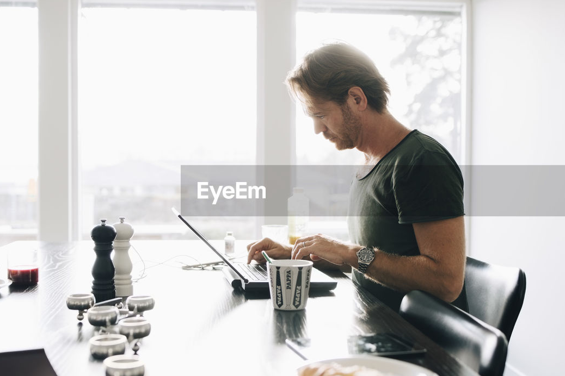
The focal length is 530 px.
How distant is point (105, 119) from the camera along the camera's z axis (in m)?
3.38

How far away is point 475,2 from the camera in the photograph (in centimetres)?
338

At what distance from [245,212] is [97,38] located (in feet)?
4.72

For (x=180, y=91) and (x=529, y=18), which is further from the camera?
(x=180, y=91)

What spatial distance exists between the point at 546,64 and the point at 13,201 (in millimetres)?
3133

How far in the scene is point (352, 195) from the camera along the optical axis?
5.79 ft

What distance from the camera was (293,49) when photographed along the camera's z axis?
3.35 meters

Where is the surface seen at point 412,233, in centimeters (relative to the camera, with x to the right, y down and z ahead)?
(36, 12, 146)

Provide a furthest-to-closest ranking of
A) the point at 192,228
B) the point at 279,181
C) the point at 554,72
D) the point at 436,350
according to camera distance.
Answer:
1. the point at 279,181
2. the point at 554,72
3. the point at 192,228
4. the point at 436,350

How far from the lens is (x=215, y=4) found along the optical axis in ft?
11.2

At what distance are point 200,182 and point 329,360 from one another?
2.78 metres

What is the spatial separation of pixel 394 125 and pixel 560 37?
1367 millimetres

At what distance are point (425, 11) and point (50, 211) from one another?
8.90ft

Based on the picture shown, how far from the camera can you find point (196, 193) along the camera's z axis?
346 cm

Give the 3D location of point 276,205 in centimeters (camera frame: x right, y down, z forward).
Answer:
(-4, 11, 337)

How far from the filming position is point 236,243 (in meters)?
2.39

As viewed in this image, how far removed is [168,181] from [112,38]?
3.16 feet

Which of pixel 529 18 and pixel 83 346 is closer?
pixel 83 346

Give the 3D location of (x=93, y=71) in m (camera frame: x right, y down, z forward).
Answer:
(-1.19, -0.74, 3.37)

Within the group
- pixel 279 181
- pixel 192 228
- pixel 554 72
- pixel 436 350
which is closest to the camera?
pixel 436 350

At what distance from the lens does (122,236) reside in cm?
127

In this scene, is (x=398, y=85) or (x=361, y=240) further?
(x=398, y=85)

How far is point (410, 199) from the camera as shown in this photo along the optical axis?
1.37 metres
